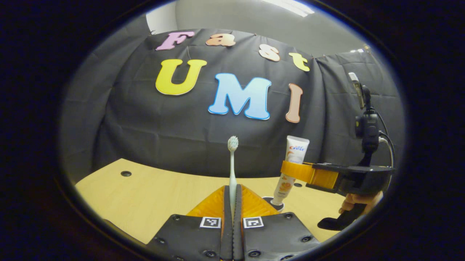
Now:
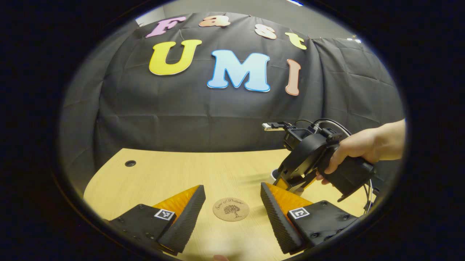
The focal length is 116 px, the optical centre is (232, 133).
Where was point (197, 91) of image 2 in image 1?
[198, 114]
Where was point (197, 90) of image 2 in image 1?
[198, 114]
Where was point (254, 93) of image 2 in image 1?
[254, 120]
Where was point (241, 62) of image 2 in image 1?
[242, 87]
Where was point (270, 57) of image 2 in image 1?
[271, 81]
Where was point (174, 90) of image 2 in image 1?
[177, 112]
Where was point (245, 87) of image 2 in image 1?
[245, 114]
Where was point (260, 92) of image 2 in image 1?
[259, 120]
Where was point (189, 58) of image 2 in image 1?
[193, 80]
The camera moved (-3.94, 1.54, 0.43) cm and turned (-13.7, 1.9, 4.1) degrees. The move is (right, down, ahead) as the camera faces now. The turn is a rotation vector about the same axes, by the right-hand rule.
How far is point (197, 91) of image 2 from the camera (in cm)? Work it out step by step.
Same point in image 1: (198, 114)
Lens distortion: too large to triangulate
Estimated depth ≈ 62.8 cm
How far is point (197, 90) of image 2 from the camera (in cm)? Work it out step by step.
Same point in image 1: (198, 114)
Lens distortion: too large to triangulate
Estimated depth ≈ 62.7 cm
